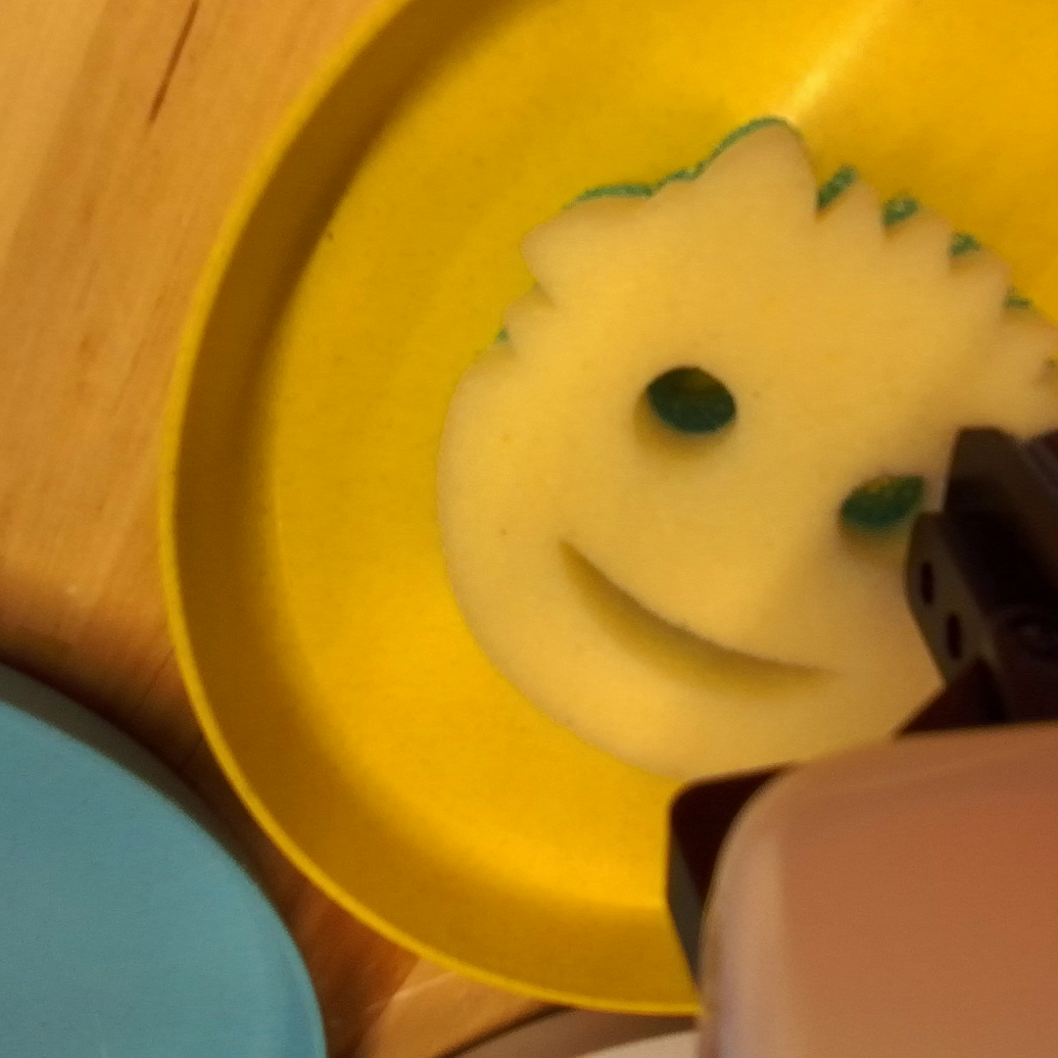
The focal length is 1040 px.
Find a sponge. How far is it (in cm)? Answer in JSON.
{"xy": [758, 518], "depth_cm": 15.8}
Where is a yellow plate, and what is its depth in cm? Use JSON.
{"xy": [312, 391], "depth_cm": 18.6}
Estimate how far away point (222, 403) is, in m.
0.17
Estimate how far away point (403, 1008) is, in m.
0.27
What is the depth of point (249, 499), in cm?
19.0
